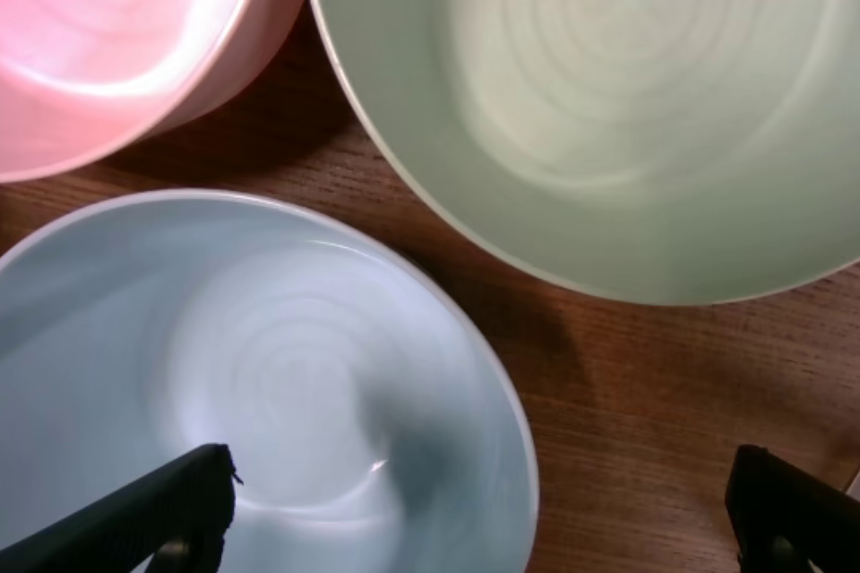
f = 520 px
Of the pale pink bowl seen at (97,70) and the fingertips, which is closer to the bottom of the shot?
The fingertips

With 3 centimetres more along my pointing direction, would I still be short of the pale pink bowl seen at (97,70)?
Yes

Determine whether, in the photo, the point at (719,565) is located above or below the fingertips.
Below

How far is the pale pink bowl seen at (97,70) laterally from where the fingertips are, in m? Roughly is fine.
left 0.09

